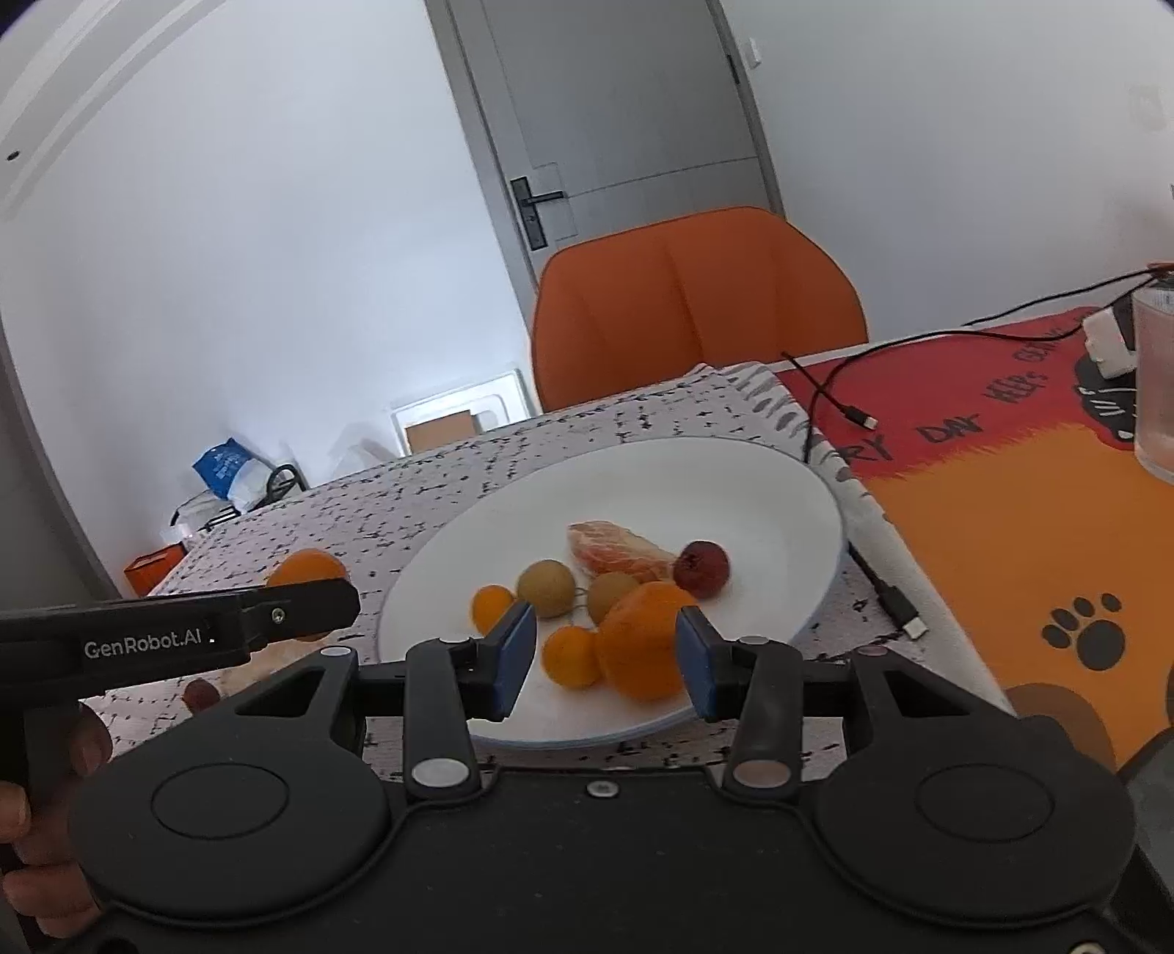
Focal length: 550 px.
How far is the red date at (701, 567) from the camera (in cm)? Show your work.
Real span ≈ 2.3 cm
Edge pixels: (680, 553), (726, 584)
Span in pixels = √((726 - 680)² + (584 - 553)²) = 55 px
Distance from the camera = focal length · real span / span in pixels = 550 · 2.3 / 55 = 23.0 cm
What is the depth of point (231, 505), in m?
1.753
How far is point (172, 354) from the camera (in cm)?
158.8
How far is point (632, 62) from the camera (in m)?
1.290
